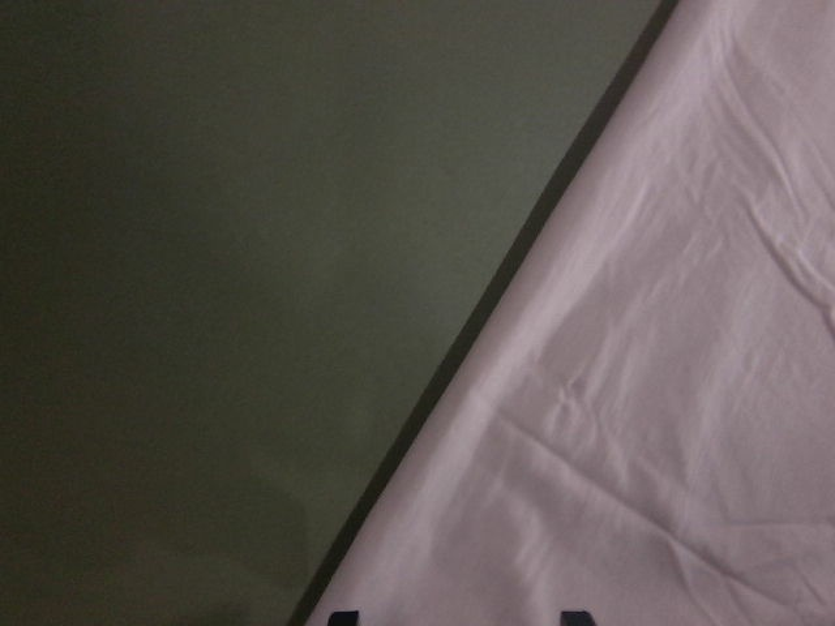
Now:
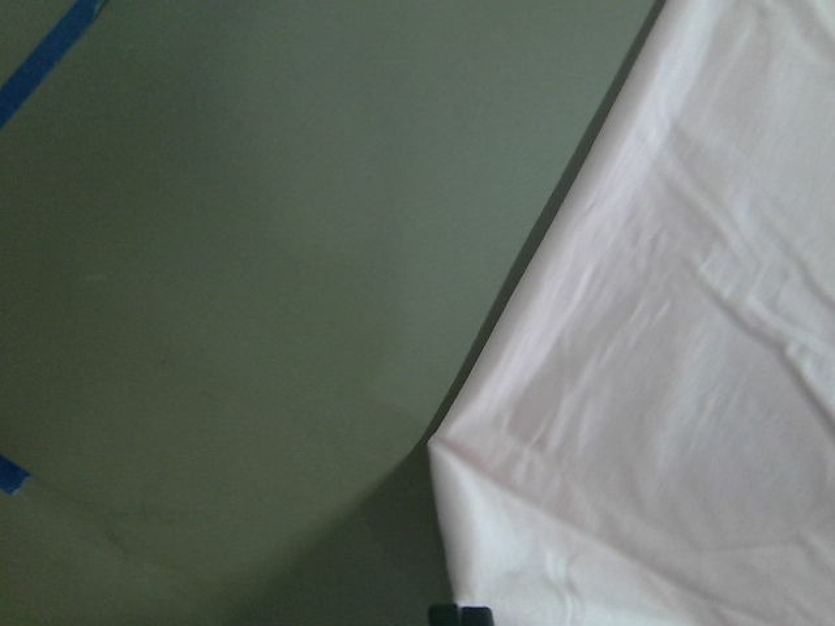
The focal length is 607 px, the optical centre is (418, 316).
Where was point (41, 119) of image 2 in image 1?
out of view
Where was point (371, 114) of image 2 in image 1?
[352, 213]
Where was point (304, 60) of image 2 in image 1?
[261, 130]
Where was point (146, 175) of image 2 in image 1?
[4, 296]
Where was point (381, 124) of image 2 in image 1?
[366, 228]
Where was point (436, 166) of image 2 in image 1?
[436, 288]
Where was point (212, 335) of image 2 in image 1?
[103, 544]
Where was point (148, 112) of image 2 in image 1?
[10, 196]
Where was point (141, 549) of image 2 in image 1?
out of view
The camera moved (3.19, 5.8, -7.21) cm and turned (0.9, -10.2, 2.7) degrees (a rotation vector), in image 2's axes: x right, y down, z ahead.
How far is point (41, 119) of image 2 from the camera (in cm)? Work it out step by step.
In image 1: out of view, so can't triangulate
Depth ≈ 23.7 cm
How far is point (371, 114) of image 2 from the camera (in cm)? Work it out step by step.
In image 1: (352, 213)
Lens distortion: small
Corrected for the turn = (352, 213) rotated by (-0.9, 10.2, -2.7) degrees = (456, 224)
Disparity in y = 224 − 114 = 110 px
Pixels from centre = 224 − 316 = -92 px
Depth = (focal length × move down − pixels from centre × move ahead) ÷ disparity = (607 × 5.8 − (-92) × (-7.21)) ÷ 110 = (3520.6 − 663.32) ÷ 110 = 2857.28 ÷ 110 = 26.0 cm
